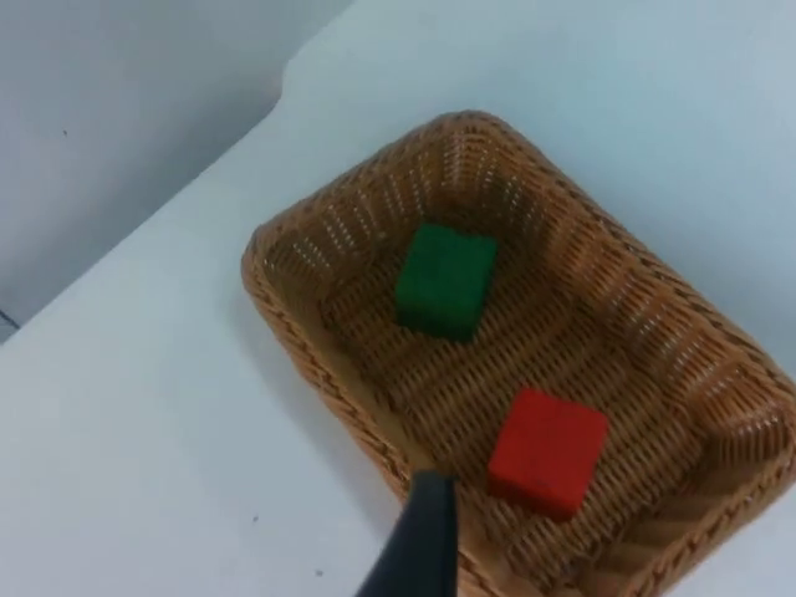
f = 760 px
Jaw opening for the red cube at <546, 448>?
Close to 49 mm.
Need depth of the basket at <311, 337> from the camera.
It's about 433 mm away.
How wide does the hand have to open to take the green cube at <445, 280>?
I'd put it at 52 mm.
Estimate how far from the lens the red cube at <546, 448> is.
390 mm from the camera.
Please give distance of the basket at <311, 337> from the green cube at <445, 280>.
The distance is about 84 mm.
